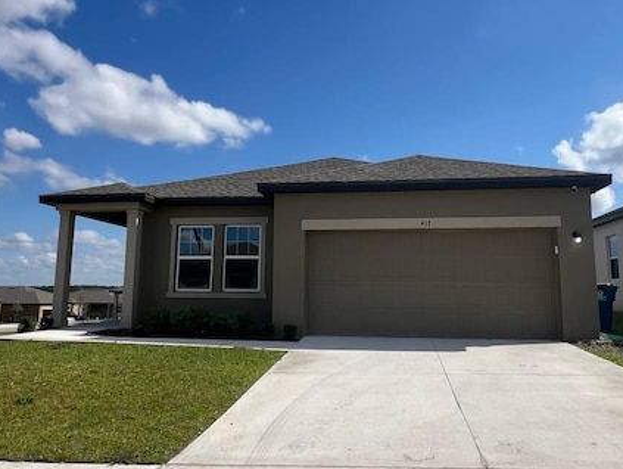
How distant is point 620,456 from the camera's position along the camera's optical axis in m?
4.93

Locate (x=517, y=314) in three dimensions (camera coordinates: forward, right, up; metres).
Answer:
(11.98, 4.54, -1.76)

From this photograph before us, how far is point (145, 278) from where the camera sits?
14662 mm

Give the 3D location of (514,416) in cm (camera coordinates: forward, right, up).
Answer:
(618, 229, -204)

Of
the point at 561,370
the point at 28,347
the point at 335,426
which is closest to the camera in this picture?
the point at 335,426

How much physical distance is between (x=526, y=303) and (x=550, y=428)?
6627 millimetres

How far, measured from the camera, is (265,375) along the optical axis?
8.32 meters

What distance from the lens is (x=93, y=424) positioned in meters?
5.95

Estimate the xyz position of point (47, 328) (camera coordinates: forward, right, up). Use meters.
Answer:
(14.23, -6.77, -2.39)

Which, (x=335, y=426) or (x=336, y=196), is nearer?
(x=335, y=426)

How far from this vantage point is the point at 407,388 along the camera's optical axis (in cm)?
747

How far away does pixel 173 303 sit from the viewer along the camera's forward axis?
14441 mm

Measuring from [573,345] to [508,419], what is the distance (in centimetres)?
571

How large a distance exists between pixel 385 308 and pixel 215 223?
16.7ft

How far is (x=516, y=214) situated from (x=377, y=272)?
10.9 ft

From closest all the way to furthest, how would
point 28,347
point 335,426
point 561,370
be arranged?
point 335,426, point 561,370, point 28,347

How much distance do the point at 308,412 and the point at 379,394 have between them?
1.19m

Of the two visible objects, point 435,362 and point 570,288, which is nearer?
point 435,362

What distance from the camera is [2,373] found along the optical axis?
315 inches

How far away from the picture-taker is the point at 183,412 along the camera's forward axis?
6377mm

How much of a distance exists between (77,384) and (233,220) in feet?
24.4

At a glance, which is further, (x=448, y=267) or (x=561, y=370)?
(x=448, y=267)

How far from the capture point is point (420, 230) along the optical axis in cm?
1242
